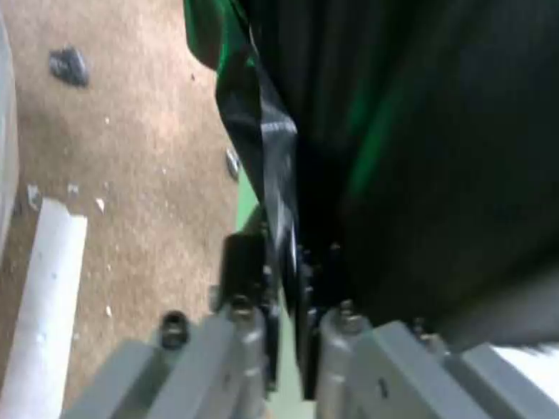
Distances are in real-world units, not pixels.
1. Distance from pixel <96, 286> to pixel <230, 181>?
Around 26.4 cm.
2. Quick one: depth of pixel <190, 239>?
Around 50.9 cm.
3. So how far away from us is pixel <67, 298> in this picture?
Around 37.7 cm.
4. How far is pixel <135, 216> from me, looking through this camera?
Around 47.1 cm.
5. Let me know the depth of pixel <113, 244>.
Around 43.7 cm.
